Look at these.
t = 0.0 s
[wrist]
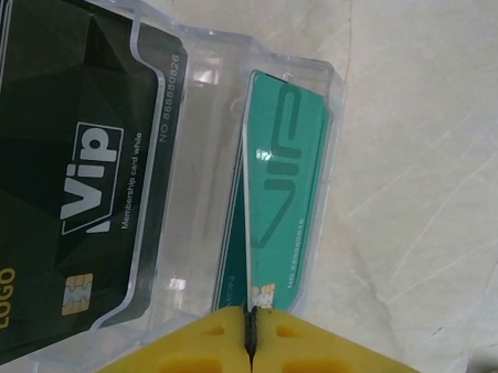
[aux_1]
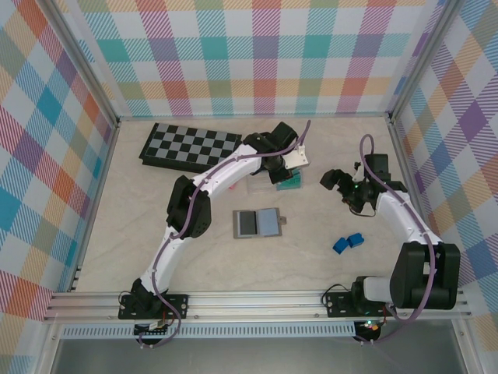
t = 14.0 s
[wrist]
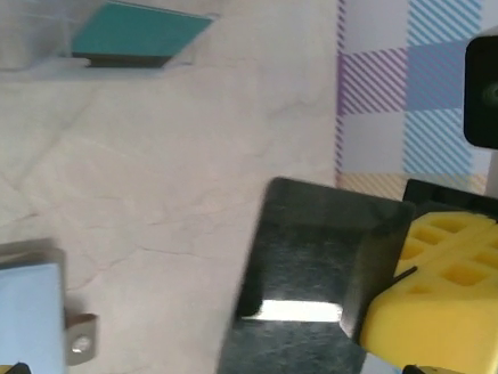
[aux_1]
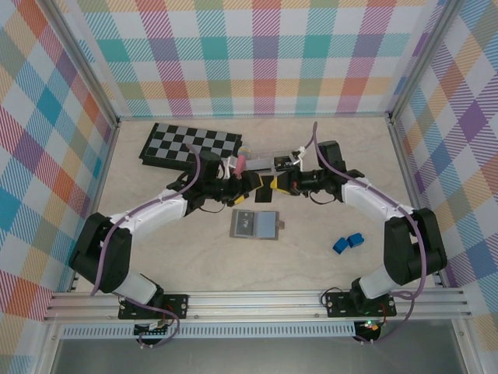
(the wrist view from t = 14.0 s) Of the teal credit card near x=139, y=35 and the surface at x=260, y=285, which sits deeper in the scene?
Looks like the teal credit card near x=139, y=35.
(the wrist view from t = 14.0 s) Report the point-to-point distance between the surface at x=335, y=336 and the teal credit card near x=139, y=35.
roughly 183 mm
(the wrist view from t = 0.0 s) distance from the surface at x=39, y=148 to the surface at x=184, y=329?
Somewhere around 57 mm.
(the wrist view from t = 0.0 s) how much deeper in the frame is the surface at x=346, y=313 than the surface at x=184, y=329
Close to 99 mm.
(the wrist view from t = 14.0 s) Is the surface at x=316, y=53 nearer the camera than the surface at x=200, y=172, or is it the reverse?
Should be the surface at x=200, y=172.
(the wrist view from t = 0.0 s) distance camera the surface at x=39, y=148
Around 104 mm.
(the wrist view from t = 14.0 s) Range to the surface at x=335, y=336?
Roughly 113 mm.
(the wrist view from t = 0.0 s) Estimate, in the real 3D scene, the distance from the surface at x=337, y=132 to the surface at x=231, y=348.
It comes to 119 mm.
